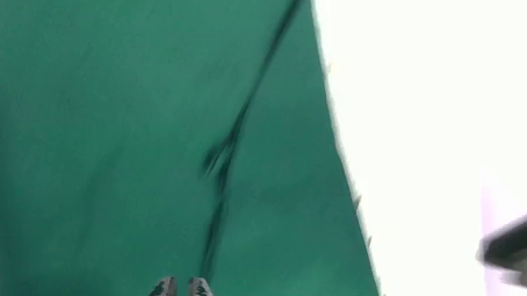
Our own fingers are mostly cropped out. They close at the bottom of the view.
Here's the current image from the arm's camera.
| fingertip-to-green cloth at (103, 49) lateral offset | Left 4.4 cm. |
| fingertips to the green cloth along approach axis | 13.3 cm. |
